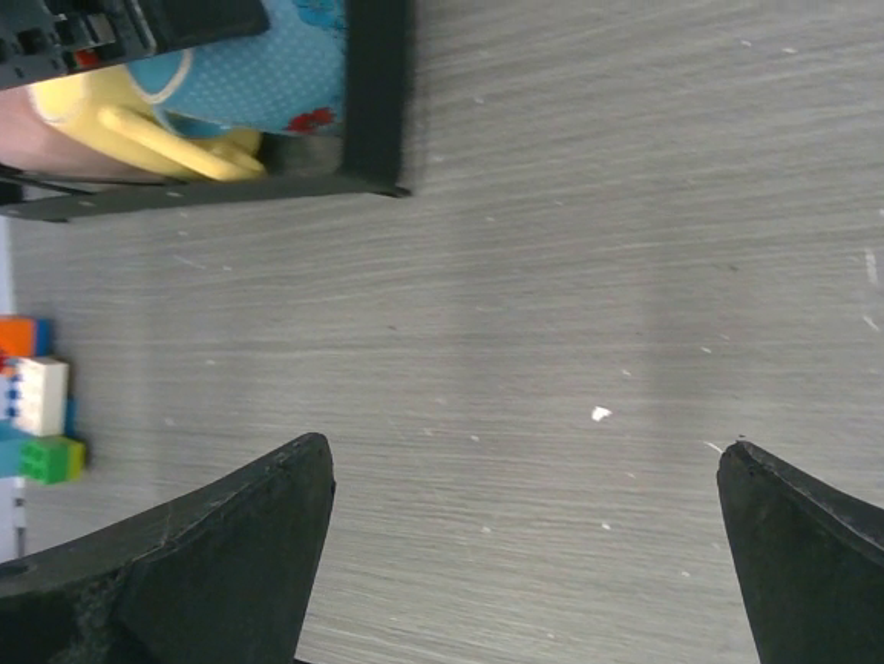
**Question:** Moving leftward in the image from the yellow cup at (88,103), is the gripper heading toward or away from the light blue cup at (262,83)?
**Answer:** Away from.

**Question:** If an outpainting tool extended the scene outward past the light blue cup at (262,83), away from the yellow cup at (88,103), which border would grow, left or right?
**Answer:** Right.

